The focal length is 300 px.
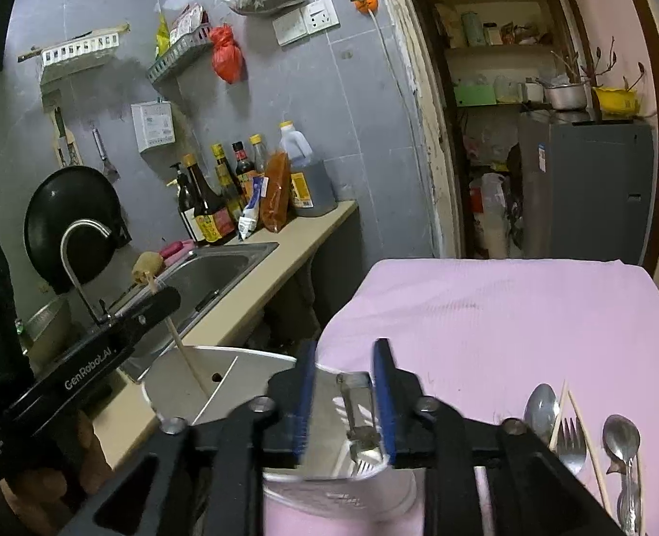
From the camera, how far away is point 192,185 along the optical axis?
29.71 inches

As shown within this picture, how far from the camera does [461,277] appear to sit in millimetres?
367

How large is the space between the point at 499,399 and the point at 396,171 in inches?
23.11

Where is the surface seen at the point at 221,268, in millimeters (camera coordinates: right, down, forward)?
(-289, -1, 750)

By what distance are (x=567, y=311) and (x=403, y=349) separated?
209 mm

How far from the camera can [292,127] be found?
675 millimetres

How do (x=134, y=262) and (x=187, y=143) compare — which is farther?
(x=187, y=143)

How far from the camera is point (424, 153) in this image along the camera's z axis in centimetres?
62.7

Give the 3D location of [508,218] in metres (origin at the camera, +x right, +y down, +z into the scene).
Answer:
(1.013, -0.289, 1.435)

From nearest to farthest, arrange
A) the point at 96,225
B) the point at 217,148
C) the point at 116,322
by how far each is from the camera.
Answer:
the point at 116,322 → the point at 96,225 → the point at 217,148

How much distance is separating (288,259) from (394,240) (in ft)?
1.114

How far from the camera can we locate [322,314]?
1.059 meters

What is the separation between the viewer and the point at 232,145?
2.573 feet

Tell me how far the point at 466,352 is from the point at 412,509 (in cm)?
16.6

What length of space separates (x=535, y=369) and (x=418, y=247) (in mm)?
570

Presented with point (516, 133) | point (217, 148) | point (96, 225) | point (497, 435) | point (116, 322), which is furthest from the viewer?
point (516, 133)

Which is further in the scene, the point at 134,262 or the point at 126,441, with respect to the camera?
the point at 134,262

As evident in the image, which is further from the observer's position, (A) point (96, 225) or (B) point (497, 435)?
(A) point (96, 225)

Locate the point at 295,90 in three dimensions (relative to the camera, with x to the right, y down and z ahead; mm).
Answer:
(-90, -461, 662)

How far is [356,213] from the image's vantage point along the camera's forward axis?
31.44 inches

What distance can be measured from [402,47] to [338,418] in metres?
0.691

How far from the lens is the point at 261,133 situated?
30.76 inches

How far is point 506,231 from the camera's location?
1459 mm
